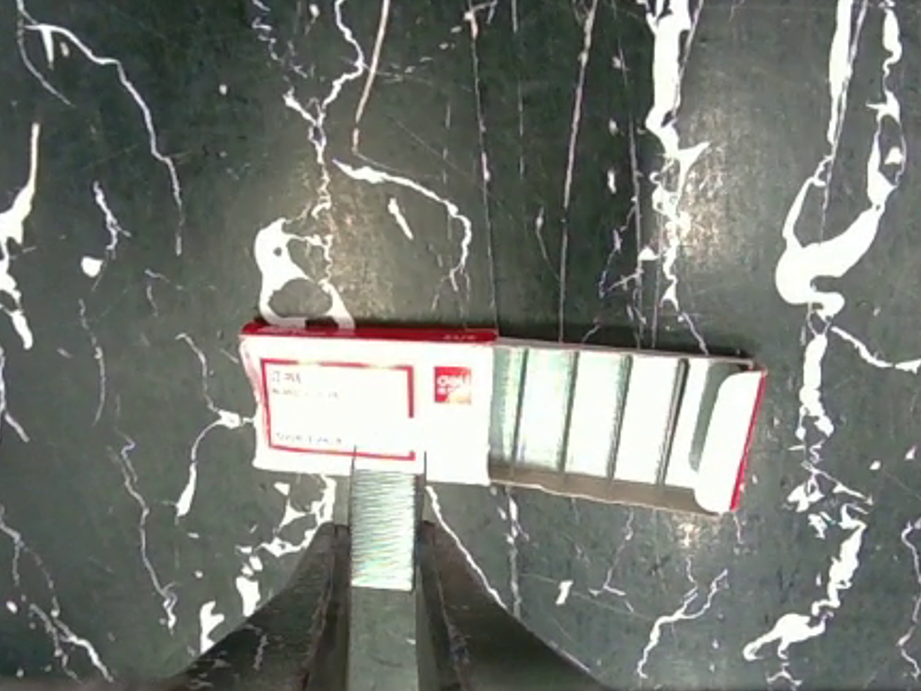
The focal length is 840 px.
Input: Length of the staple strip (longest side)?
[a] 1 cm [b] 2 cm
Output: [b] 2 cm
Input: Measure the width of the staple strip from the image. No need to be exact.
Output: 1 cm
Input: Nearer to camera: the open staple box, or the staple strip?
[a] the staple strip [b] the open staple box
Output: [a] the staple strip
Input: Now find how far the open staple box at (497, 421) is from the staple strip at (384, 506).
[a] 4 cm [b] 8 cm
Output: [b] 8 cm
